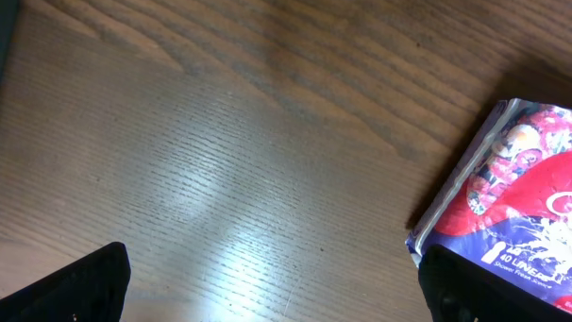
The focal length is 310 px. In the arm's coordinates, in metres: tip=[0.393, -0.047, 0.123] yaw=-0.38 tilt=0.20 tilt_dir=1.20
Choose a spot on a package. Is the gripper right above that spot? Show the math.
Package: pixel (497, 217)
Where the gripper would land: (271, 152)
Gap right in the image ≈ 0.132 m
Gap up in the image ≈ -0.024 m
Image right, in the arm's axes = (cos(yaw), sin(yaw)) = (cos(-0.38), sin(-0.38)) = (0.929, -0.371)
Image up, in the arm's axes = (-sin(yaw), cos(yaw)) = (0.371, 0.929)
Move = gap right × image right + gap up × image up = 0.132 × (0.929, -0.371) + (-0.024) × (0.371, 0.929) = (0.114, -0.071) m
Goal = tip + move = (0.393, -0.047) + (0.114, -0.071) = (0.507, -0.118) m
Distance to move = √(0.114² + (-0.071)²) = 0.134 m
Lined up (within 0.02 m)? 0.134 ≥ 0.02, so no
